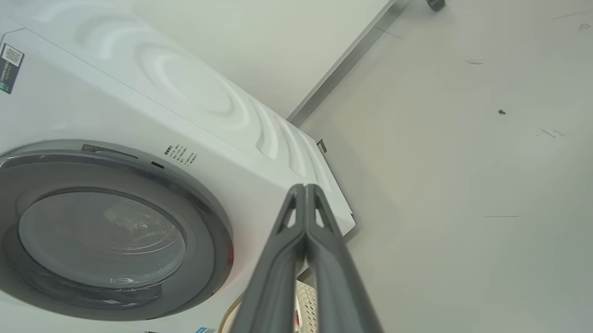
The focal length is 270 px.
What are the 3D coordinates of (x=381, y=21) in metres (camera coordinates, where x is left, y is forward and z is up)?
(-0.323, 1.077, 0.550)

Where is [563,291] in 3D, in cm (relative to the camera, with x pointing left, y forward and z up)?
(-34.9, 32.8, -16.2)

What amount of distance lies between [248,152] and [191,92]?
184 millimetres

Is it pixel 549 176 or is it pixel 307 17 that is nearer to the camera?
pixel 549 176

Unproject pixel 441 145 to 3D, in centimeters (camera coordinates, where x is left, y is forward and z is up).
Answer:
(-31.3, 59.6, 4.5)

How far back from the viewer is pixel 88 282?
56.7 cm

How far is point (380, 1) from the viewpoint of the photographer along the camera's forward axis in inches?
36.61

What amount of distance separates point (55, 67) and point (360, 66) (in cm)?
92.5

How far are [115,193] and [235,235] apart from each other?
23.5 cm

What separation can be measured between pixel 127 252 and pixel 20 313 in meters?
0.846

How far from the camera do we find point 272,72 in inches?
39.18

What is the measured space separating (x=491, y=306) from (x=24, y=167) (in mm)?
704

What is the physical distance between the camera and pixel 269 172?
1.786 feet

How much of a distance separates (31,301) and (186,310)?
12.54 inches

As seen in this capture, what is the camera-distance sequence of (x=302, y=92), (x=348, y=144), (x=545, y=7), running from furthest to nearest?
(x=302, y=92) > (x=348, y=144) > (x=545, y=7)

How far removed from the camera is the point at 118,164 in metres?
0.398

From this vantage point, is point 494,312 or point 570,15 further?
point 570,15

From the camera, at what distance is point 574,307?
311 mm

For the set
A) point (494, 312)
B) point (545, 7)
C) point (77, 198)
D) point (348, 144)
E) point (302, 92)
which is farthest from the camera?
point (302, 92)

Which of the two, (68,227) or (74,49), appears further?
(68,227)

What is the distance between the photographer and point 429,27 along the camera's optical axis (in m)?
0.829

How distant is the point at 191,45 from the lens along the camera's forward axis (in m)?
0.898

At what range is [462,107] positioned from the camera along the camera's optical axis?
604 millimetres
